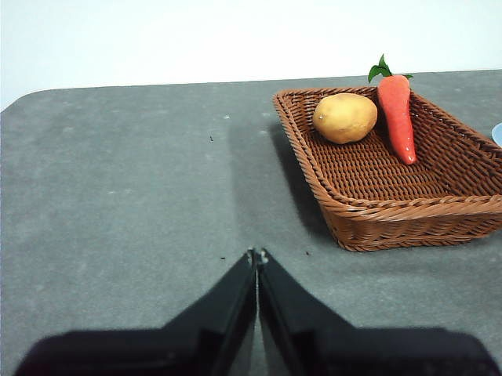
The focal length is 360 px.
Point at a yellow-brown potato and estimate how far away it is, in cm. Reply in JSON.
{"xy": [343, 117], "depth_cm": 43.2}
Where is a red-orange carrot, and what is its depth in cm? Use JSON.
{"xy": [393, 90], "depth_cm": 45.9}
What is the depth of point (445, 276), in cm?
29.0
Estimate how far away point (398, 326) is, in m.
0.252
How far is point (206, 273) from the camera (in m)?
0.293
